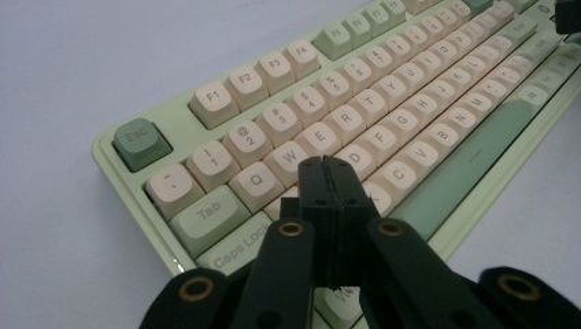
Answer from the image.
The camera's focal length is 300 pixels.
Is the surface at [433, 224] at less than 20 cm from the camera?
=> Yes.
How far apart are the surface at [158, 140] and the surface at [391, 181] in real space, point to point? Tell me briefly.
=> The distance is about 10.0 cm.
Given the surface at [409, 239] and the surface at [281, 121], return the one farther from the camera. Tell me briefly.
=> I'd go with the surface at [281, 121].
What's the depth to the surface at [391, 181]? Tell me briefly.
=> Estimated at 13.0 cm.
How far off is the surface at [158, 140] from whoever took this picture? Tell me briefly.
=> About 12.2 cm.
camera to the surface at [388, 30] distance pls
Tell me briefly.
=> Its depth is about 19.3 cm.
